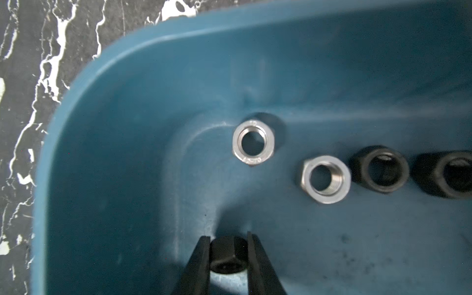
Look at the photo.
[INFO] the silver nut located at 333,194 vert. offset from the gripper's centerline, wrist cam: 3 centimeters up
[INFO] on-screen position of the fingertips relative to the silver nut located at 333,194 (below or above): below
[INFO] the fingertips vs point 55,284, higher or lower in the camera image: higher
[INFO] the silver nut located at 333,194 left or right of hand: right
